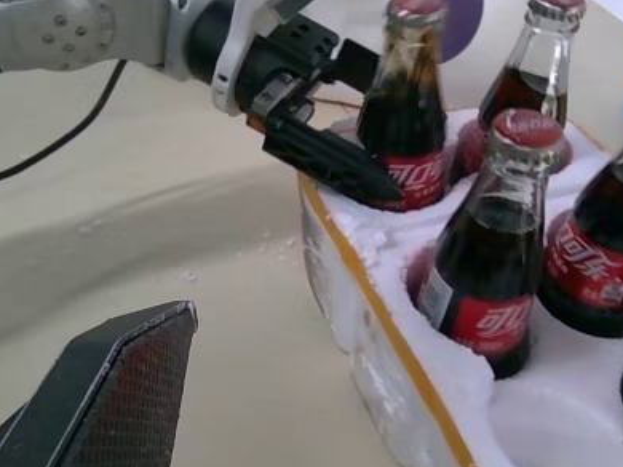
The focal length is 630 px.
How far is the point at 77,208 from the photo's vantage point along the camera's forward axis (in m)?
0.47

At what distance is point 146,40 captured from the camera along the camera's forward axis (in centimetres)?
33.8

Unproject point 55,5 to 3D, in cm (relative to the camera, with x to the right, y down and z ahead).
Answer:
(-12.1, -10.7, 30.9)

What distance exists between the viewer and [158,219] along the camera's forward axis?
1.518ft

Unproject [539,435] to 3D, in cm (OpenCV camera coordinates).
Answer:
(9.9, 8.7, 26.3)

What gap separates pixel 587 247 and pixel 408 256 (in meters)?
0.08

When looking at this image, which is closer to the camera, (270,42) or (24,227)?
(270,42)

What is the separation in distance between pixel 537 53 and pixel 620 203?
99mm

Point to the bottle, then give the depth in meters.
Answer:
(401, 99), 0.307 meters

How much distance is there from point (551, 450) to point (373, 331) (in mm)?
95

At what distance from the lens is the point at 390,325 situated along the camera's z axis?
27.8 centimetres

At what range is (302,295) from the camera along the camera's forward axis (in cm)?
41.6

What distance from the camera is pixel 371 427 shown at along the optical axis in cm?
34.3

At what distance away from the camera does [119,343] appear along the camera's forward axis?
0.250 feet

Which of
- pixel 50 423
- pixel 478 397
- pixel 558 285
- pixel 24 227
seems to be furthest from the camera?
pixel 24 227

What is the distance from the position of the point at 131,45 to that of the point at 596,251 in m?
0.25

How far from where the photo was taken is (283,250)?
447mm

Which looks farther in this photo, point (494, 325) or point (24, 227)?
point (24, 227)

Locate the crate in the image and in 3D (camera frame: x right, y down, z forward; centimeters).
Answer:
(457, 391), at (5.9, 6.4, 25.0)
